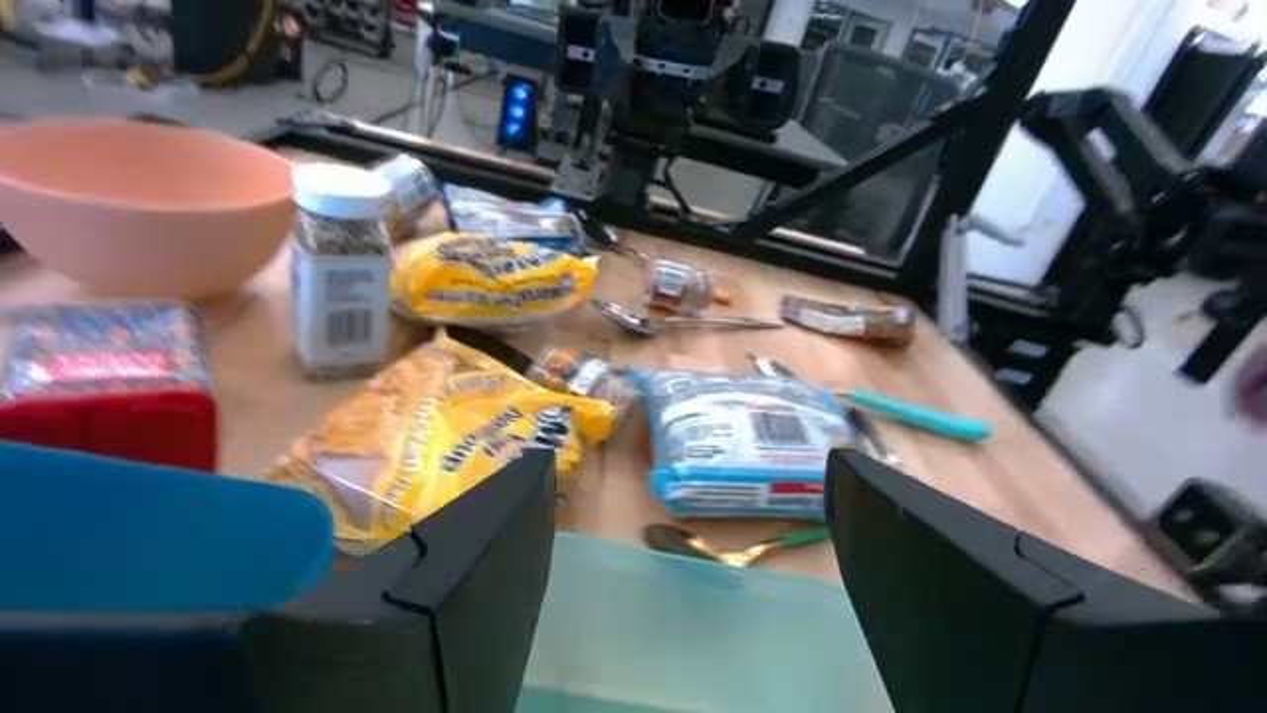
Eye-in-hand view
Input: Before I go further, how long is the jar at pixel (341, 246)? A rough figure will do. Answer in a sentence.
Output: From one end to the other, the jar at pixel (341, 246) is roughly 0.11 meters.
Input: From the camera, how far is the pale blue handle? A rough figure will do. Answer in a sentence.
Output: The z-distance from the camera to the pale blue handle is 0.47 meters.
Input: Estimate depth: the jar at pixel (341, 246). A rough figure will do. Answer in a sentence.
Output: The jar at pixel (341, 246) sits 0.31 meters from the camera.
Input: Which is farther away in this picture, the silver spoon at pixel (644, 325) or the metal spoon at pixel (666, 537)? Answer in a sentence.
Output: As for the silver spoon at pixel (644, 325) and the metal spoon at pixel (666, 537), the farther away is the silver spoon.
